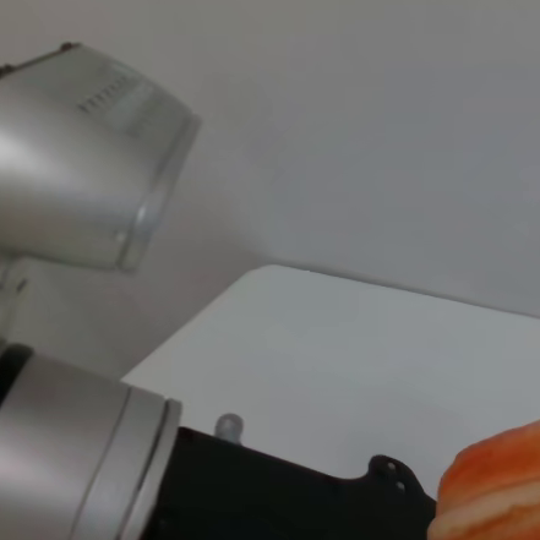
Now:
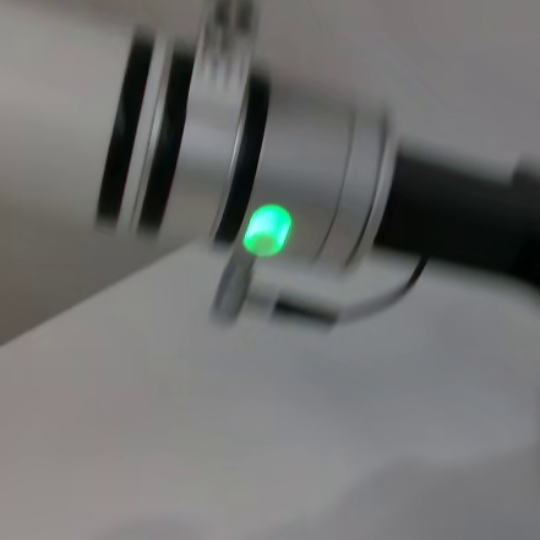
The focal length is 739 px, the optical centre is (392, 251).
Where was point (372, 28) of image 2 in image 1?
[234, 138]
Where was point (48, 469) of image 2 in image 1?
out of view
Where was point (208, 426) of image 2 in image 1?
out of view
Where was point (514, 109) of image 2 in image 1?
[383, 184]
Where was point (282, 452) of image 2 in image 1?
out of view
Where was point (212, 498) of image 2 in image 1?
out of view
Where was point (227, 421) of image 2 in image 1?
out of view
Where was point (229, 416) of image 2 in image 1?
out of view
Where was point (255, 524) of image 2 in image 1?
out of view
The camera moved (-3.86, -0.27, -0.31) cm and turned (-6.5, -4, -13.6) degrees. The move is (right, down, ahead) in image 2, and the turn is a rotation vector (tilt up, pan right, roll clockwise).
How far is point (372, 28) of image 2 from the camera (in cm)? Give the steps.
In image 1: (234, 138)
Lens distortion: small
With the camera's turn undone = (234, 138) rotated by (6.5, 4, 13.6) degrees = (325, 24)
Disparity in x = 325 - 372 = -47 px
Pixels from centre = 325 - 392 = -67 px
Depth = (focal length · move right - pixels from centre · move ahead) / disparity = (739 · (-3.86) - (-67) · (-0.31)) / (-47) = (-2852.54 - 20.77) / (-47) = -2873.31 / (-47) = 61.1 cm
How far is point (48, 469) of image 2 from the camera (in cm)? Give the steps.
In image 1: out of view, so can't triangulate
Depth by eye ≈ 49.2 cm
